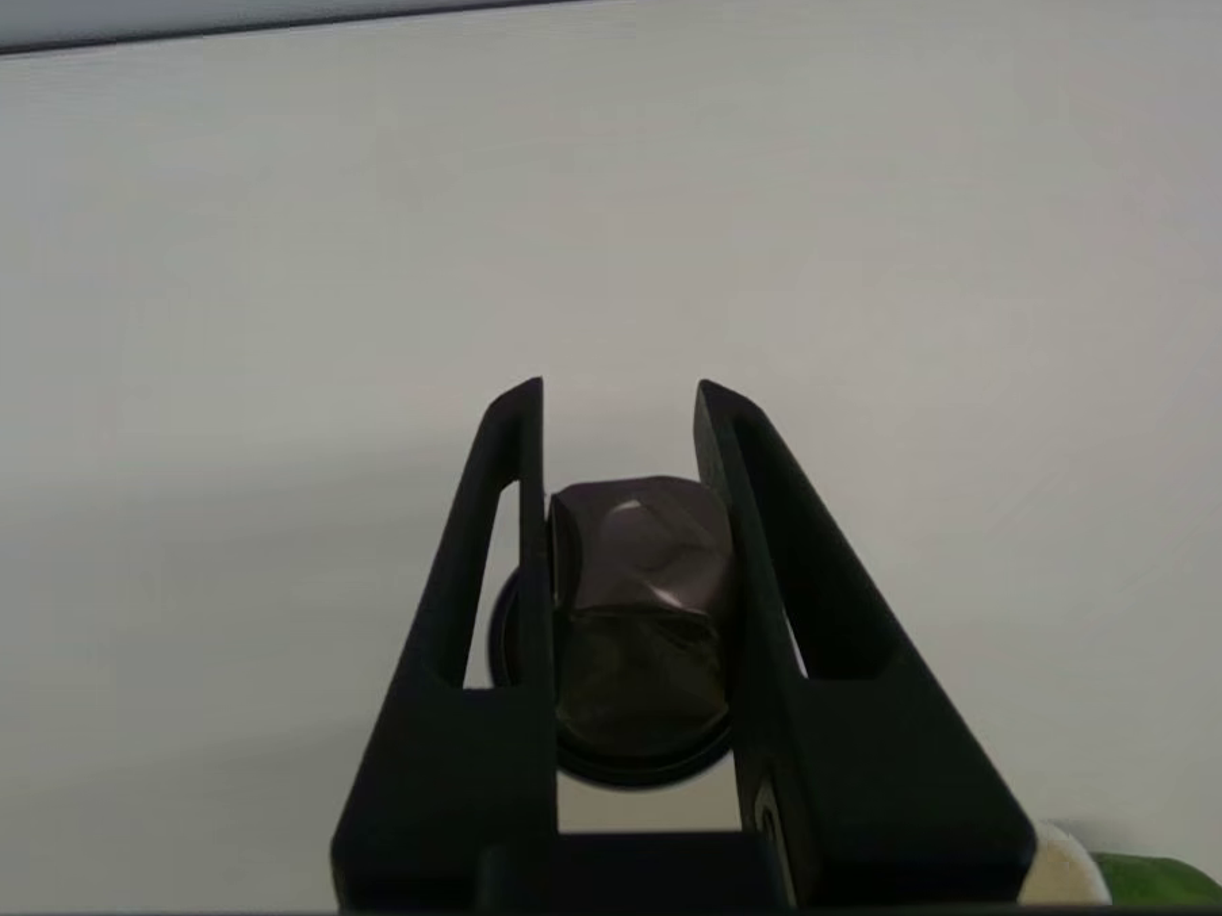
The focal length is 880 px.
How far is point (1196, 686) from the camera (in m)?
0.249
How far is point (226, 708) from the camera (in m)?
0.230
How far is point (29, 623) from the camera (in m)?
0.227
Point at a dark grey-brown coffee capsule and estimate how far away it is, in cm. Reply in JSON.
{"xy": [640, 601], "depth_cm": 8.9}
